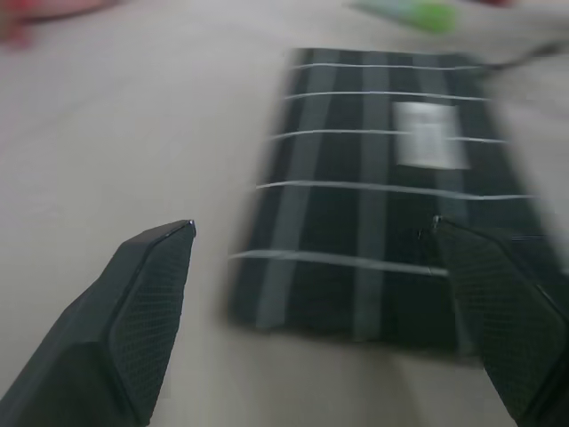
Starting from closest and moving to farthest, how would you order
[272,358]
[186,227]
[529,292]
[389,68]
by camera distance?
[529,292], [186,227], [272,358], [389,68]

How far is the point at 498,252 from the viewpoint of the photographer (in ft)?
0.23

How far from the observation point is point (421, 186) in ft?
0.53

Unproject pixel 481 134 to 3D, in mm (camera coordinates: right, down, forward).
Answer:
(108, -42, 191)

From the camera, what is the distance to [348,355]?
0.12m

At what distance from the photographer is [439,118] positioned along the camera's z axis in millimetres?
200

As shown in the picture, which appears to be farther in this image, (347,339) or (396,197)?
(396,197)

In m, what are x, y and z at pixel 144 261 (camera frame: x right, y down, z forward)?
(-0.027, 0.010, 0.069)

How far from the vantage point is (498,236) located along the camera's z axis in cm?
7.5

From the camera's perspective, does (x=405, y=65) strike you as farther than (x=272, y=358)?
Yes

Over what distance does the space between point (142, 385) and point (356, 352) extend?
7.7 cm

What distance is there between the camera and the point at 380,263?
0.442ft

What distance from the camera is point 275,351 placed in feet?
0.40

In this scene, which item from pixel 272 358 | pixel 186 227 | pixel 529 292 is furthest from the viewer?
pixel 272 358

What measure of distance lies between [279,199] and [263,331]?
0.06m

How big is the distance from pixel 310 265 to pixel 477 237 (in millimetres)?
68

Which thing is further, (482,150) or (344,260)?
(482,150)

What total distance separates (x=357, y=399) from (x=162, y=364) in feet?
0.22

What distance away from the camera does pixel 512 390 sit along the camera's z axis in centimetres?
6.8

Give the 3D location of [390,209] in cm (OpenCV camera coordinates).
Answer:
(4.6, -0.1, 15.3)

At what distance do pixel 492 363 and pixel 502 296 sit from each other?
1.6cm

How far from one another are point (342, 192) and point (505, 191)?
7.6 centimetres

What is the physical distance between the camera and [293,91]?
236 millimetres
